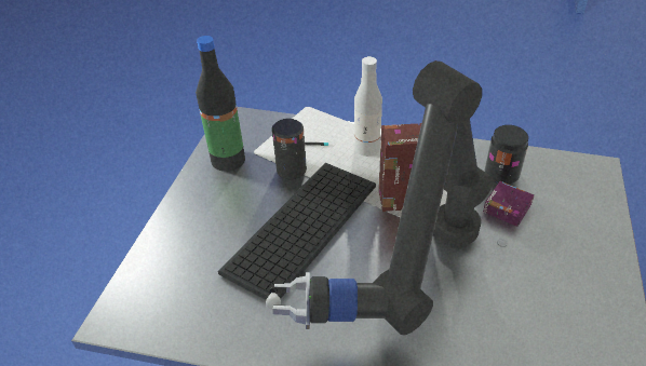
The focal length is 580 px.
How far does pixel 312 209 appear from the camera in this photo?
1.183 m

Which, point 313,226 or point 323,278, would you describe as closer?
point 323,278

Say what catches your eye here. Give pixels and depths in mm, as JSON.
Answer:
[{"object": "can", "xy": [290, 148], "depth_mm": 1209}, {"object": "keyboard", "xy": [297, 231], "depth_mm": 1138}, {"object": "bottle", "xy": [367, 111], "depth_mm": 1238}, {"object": "jar", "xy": [507, 153], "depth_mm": 1180}]

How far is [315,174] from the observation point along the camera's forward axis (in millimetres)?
1263

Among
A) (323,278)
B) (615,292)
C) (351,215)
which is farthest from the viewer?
(351,215)

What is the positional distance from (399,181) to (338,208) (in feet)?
0.449

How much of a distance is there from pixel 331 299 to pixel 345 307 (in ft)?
0.078

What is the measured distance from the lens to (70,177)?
2.491m

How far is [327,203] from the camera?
119.2 centimetres

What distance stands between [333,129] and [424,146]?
1.848 ft

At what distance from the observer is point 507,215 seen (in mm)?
1149

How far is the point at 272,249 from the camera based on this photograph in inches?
43.57

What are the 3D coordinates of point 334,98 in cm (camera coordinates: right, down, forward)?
(5.7, -41.3, 285.7)

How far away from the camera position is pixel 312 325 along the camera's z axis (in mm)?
1002

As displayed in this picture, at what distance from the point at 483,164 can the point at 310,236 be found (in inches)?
17.55

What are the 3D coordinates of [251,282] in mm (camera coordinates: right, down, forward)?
(-128, 179, 1053)

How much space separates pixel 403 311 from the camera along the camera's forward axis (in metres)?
0.851
